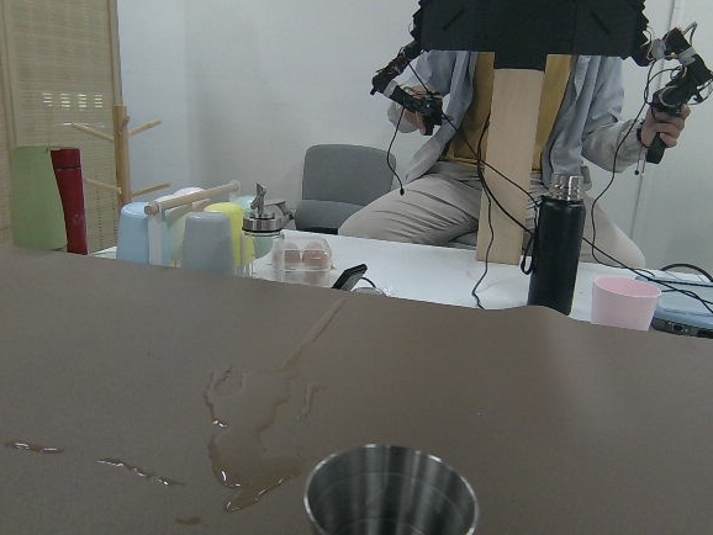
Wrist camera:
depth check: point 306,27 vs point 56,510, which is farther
point 306,27
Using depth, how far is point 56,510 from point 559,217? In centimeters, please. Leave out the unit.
76
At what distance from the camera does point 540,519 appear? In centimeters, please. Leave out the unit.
32
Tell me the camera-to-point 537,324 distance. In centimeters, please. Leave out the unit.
59
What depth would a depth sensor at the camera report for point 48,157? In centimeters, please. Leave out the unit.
83
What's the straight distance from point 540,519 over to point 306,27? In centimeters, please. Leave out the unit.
245
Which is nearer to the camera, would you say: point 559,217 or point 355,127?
point 559,217
